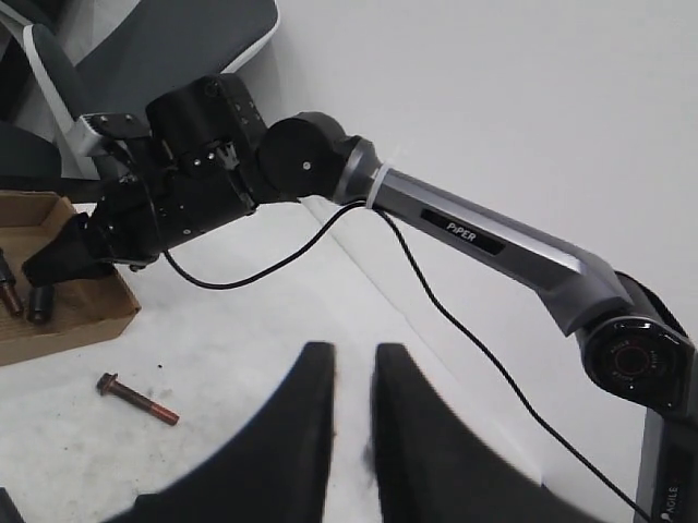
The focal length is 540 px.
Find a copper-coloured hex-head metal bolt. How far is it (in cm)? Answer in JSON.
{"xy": [107, 386], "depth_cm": 44.9}
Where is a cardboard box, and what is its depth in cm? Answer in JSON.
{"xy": [93, 311], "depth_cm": 50.9}
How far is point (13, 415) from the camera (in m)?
0.396
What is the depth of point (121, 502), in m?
0.397
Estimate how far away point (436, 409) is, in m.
0.088
